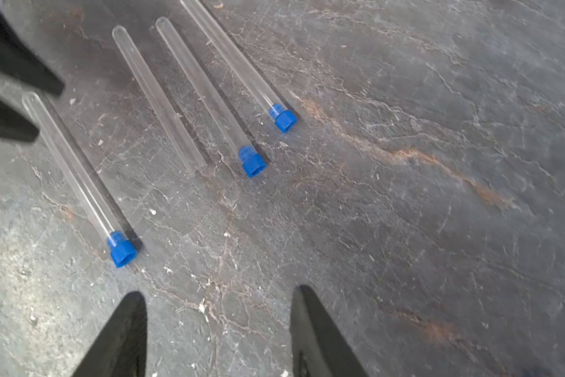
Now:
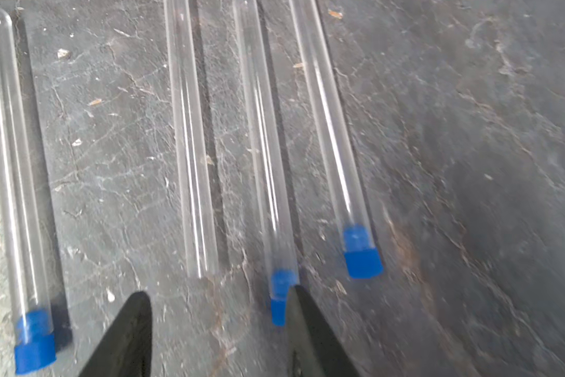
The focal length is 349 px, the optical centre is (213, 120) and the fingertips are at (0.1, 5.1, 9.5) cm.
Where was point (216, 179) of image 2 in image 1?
[187, 122]
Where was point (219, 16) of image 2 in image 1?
[153, 39]
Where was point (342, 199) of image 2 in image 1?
[262, 98]
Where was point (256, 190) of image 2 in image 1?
[212, 117]
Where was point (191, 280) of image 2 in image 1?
[195, 181]
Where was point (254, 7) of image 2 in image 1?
[169, 24]
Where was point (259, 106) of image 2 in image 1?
[195, 75]
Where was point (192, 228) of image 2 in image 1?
[184, 154]
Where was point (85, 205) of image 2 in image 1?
[118, 172]
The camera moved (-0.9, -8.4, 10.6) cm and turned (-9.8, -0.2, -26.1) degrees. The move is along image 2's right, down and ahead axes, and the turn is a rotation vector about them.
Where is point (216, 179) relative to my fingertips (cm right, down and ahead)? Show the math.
Same point in image 1: (187, 122)
Lens distortion: small
Without the rotation = (187, 122) rotated by (9.8, 0.2, 26.1) degrees = (203, 52)
Disparity in y = 52 - 179 = -127 px
Pixels from centre = 52 - 120 = -68 px
Depth = (focal length · move down - pixels from centre · move ahead) / disparity = (349 · (-8.4) - (-68) · 10.6) / (-127) = (-2931.6 - (-720.8)) / (-127) = -2210.8 / (-127) = 17.4 cm
Right of the camera ≈ 0.2 cm
Down from the camera ≈ 2.7 cm
Offset = (right, down, depth) - fingertips = (0.2, 2.7, 17.4) - (0.1, 5.1, 9.5) = (0.1, -2.4, 7.9) cm
Is that point where the fingertips would close? no
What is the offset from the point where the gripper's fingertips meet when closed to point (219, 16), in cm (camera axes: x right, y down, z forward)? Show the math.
Same point in image 1: (153, 39)
Lens distortion: small
Without the rotation = (153, 39) rotated by (9.8, 0.2, 26.1) degrees = (209, -45)
Disparity in y = -45 - 16 = -61 px
Pixels from centre = -45 - 120 = -165 px
Depth = (focal length · move down - pixels from centre · move ahead) / disparity = (349 · (-8.4) - (-165) · 10.6) / (-61) = (-2931.6 - (-1749)) / (-61) = -1182.6 / (-61) = 19.4 cm
Right of the camera ≈ 0.3 cm
Down from the camera ≈ -5.4 cm
Offset = (right, down, depth) - fingertips = (0.3, -5.4, 19.4) - (0.1, 5.1, 9.5) = (0.2, -10.5, 9.9) cm
Is that point where the fingertips would close? no
